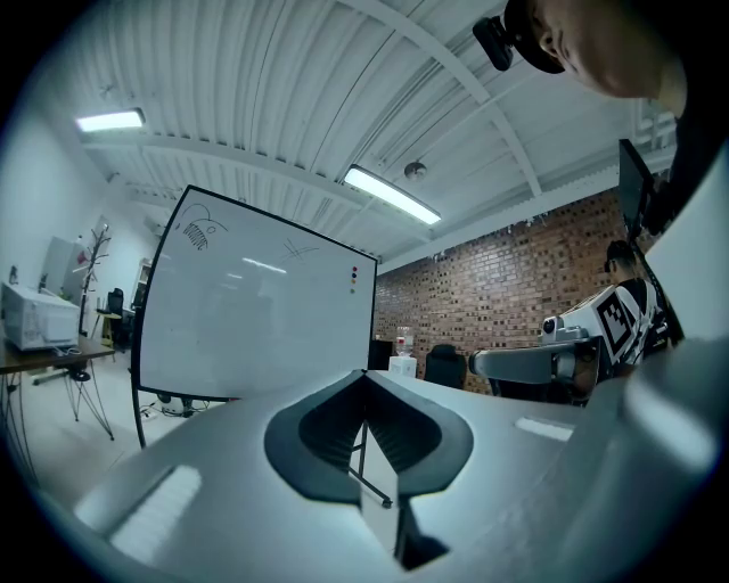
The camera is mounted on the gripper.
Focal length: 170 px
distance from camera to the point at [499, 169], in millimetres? 1381mm
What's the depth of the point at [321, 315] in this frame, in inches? 35.7in
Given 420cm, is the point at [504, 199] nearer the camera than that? Yes
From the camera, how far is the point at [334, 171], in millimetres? 1777mm
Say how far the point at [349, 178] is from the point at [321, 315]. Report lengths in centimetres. 124.2cm
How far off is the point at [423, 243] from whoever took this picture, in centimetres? 289.9cm
